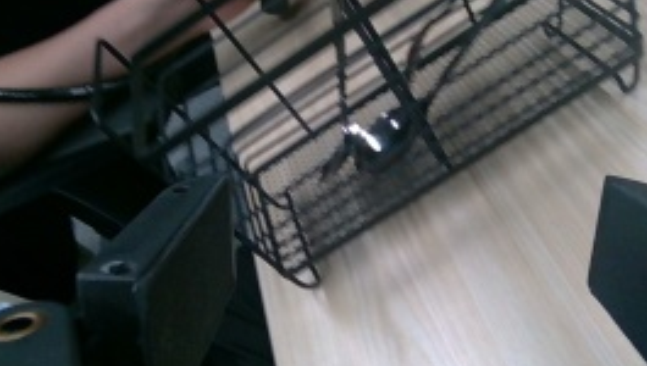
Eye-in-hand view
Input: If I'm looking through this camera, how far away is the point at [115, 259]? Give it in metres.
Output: 0.07 metres from the camera.
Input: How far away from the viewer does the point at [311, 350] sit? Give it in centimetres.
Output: I'd estimate 27 centimetres.
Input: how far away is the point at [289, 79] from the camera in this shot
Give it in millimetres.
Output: 405 millimetres or so.
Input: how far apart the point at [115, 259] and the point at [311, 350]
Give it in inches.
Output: I'd say 9 inches.
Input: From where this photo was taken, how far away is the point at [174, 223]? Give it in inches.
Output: Somewhere near 3 inches.
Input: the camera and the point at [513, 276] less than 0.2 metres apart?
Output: no
